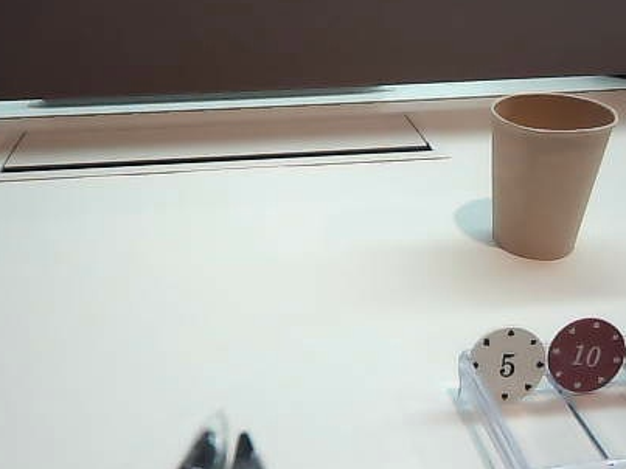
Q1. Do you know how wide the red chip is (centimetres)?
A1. 4 centimeters

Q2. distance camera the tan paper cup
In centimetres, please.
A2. 41 centimeters

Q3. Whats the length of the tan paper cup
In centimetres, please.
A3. 11 centimeters

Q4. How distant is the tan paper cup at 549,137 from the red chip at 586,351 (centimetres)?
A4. 13 centimeters

